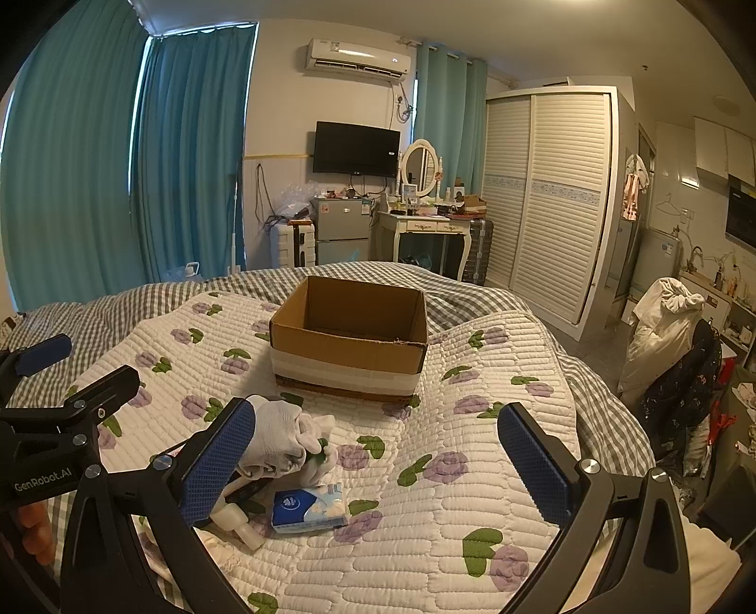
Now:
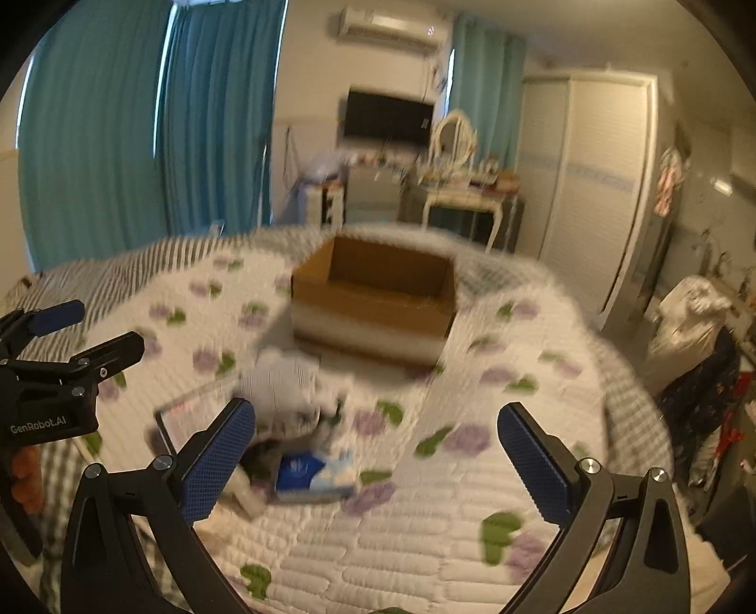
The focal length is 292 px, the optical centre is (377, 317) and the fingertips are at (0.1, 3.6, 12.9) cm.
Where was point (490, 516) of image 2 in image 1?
[470, 534]
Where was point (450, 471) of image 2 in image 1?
[431, 496]
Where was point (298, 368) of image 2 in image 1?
[282, 411]
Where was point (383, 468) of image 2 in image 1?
[369, 498]
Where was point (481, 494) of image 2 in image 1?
[461, 515]
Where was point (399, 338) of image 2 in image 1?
[375, 375]
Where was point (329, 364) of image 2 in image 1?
[311, 405]
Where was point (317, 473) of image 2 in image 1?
[309, 507]
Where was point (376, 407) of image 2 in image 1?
[358, 443]
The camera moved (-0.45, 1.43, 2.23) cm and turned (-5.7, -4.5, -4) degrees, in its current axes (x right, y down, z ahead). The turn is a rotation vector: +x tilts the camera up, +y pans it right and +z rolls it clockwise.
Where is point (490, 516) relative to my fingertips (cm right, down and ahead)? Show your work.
In image 1: (470, 534)
Lens distortion: too large to triangulate
Depth by eye ≈ 15.6 cm
Right of the camera ≈ 7.8 cm
Down from the camera ≈ 13.8 cm
From the fingertips = (right, down, depth) − fingertips = (7.8, 13.8, 15.6) − (0.1, 3.6, 12.9) = (7.7, 10.2, 2.7) cm
If I closed now, would that point be between the fingertips? no
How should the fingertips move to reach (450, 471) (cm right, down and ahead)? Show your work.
In image 1: (431, 496)
Lens distortion: too large to triangulate
Depth by eye ≈ 20.3 cm
Right of the camera ≈ 5.8 cm
Down from the camera ≈ 12.2 cm
From the fingertips = (right, down, depth) − fingertips = (5.8, 12.2, 20.3) − (0.1, 3.6, 12.9) = (5.7, 8.6, 7.4) cm
If I closed now, would that point be between the fingertips? no
